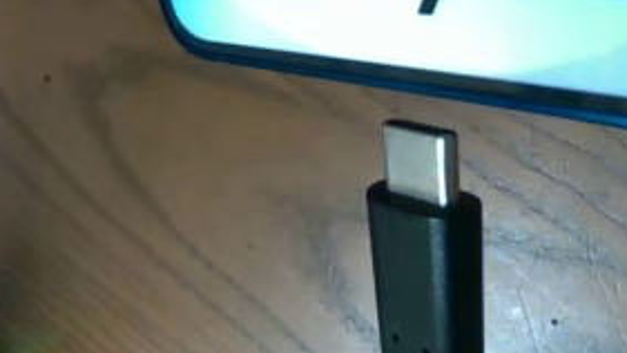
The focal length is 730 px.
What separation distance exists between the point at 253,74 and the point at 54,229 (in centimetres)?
11.9

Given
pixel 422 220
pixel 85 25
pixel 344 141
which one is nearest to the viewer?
pixel 422 220

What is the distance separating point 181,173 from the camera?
278mm

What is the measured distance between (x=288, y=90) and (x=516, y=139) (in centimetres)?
8.1

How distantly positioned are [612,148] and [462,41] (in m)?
0.152

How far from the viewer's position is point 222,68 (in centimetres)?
26.5

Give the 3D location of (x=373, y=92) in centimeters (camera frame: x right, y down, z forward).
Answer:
(2.0, -2.7, 23.5)

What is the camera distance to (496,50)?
0.199 ft

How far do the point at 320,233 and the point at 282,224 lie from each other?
0.015m

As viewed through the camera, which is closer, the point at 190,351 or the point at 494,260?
the point at 494,260

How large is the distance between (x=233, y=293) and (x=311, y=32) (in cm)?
20.6

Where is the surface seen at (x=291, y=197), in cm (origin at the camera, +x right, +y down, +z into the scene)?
(-0.7, 0.8, 25.4)

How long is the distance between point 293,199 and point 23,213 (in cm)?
13.7

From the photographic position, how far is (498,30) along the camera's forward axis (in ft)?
0.197

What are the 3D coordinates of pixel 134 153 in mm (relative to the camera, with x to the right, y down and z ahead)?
(-66, -8, 289)

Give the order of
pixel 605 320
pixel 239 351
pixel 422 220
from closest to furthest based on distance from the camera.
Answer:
pixel 422 220 → pixel 605 320 → pixel 239 351

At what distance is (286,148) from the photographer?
0.831 feet

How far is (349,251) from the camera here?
0.798 ft

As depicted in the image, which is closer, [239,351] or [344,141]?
[344,141]

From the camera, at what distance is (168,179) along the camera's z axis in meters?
0.281

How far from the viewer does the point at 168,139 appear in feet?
0.918

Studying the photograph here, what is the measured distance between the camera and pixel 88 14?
0.973 feet
